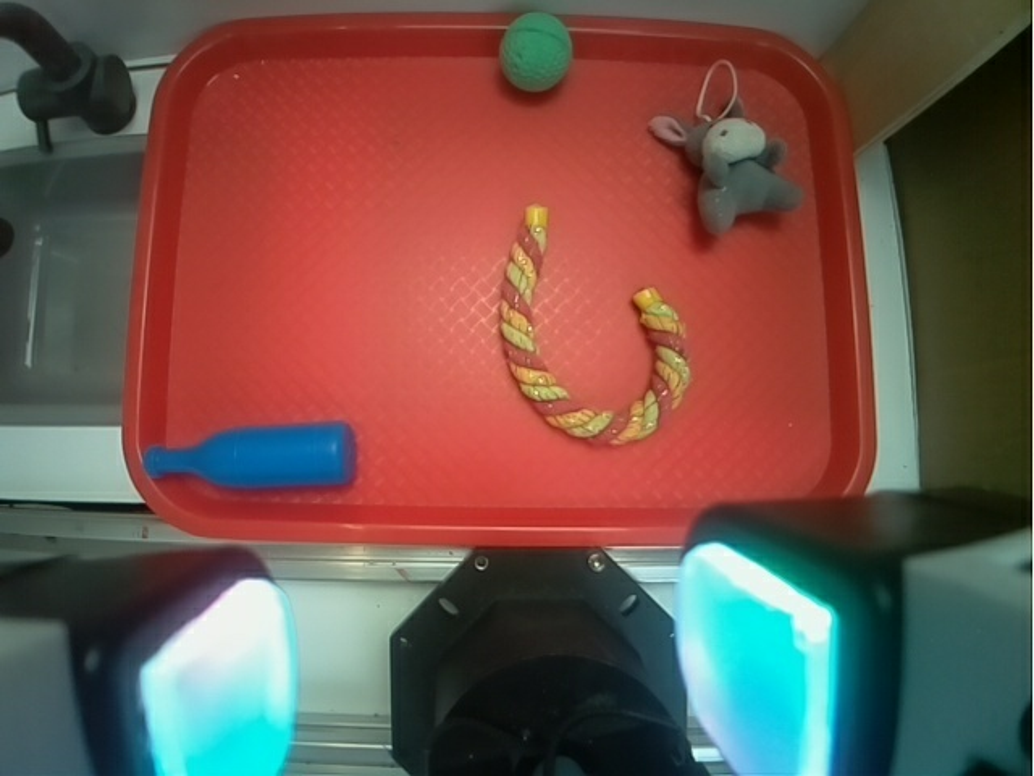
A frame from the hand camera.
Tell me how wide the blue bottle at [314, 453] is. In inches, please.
1.2
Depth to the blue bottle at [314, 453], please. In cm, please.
26.0
